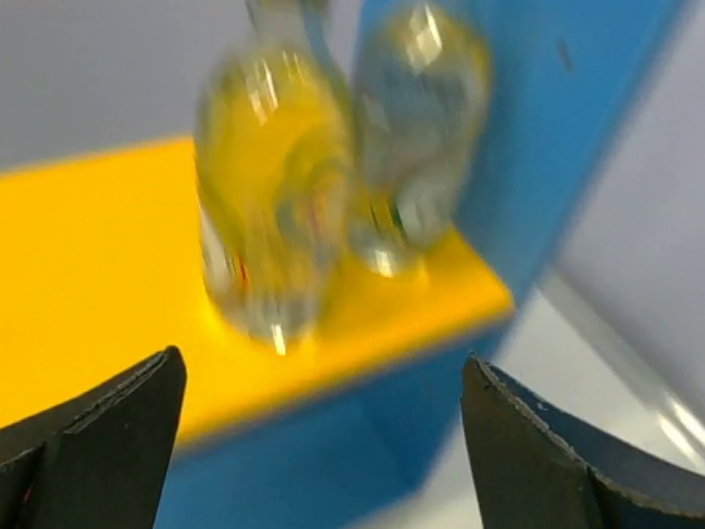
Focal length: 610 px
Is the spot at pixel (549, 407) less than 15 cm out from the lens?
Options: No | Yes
Yes
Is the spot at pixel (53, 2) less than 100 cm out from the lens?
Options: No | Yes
Yes
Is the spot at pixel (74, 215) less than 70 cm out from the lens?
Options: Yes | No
Yes
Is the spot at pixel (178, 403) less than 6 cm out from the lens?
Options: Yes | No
No
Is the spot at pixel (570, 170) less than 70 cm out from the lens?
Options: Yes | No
Yes
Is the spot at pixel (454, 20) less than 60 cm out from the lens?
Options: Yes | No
Yes
